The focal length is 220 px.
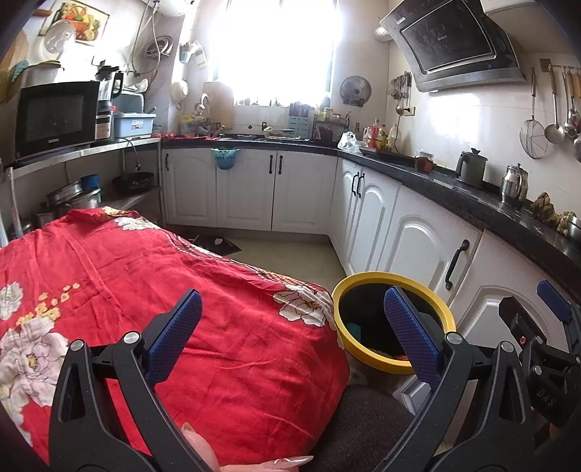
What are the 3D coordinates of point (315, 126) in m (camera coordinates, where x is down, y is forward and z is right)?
(-0.912, 1.803, 0.214)

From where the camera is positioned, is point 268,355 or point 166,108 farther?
point 166,108

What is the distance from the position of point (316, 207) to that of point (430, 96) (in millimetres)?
1182

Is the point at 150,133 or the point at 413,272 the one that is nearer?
the point at 413,272

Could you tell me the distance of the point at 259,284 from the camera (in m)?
0.330

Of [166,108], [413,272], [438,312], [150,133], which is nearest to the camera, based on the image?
[438,312]

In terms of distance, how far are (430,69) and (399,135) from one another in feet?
2.218

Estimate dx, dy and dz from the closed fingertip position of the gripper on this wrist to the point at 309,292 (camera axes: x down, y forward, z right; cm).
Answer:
(5.8, 19.8, 2.9)

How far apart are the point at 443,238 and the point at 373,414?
0.437 m

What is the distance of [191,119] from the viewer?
5.327 feet

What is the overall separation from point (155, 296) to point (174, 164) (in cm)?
140.8

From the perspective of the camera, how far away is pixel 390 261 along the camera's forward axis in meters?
0.732

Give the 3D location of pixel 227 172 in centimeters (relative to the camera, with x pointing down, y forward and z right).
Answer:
(-39.8, 144.4, -42.5)

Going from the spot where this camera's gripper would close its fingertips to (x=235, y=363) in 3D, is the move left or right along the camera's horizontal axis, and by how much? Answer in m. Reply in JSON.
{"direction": "left", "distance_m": 0.058}

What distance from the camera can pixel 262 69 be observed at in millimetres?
1673

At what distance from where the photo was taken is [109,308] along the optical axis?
223mm

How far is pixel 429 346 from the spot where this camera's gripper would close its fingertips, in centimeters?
8.6

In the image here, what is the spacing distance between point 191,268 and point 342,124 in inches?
71.50

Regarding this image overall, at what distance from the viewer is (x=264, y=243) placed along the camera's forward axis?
1647 millimetres

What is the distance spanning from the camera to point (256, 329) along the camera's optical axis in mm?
252

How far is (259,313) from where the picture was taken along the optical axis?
0.280 m

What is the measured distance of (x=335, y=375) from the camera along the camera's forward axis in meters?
0.246

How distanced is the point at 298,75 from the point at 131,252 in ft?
6.739

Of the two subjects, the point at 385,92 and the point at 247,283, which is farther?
the point at 385,92

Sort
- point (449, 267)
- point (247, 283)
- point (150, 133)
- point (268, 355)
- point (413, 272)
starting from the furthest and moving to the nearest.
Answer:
point (150, 133) → point (413, 272) → point (449, 267) → point (247, 283) → point (268, 355)

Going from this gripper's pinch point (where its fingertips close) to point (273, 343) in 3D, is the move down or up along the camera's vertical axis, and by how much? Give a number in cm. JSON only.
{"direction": "down", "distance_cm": 9.5}

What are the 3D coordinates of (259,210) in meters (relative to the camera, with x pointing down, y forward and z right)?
(-0.151, 1.576, -0.223)
